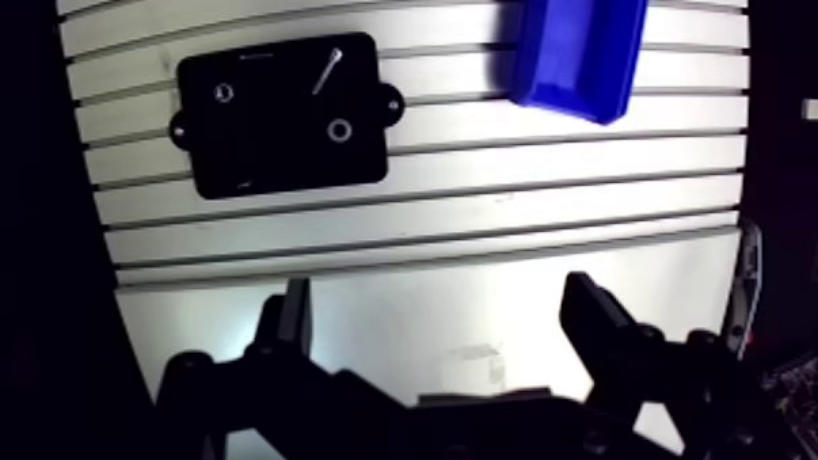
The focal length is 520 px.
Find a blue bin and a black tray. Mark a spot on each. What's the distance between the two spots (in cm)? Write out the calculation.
Blue bin: pixel (581, 37), depth ≈ 47.6 cm
Black tray: pixel (266, 158), depth ≈ 52.2 cm
Gap across the image ≈ 34.9 cm
Depth gap = 52.2 - 47.6 = 4.6 cm
Straight-line distance = sqrt(gap across the image^2 + depth gap^2) = sqrt(34.9^2 + 4.6^2) = 35.2 cm
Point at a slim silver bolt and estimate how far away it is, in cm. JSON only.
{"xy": [324, 75], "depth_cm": 49.0}
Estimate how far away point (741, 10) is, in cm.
45.5
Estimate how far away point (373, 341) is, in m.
0.595
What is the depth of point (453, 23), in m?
0.480
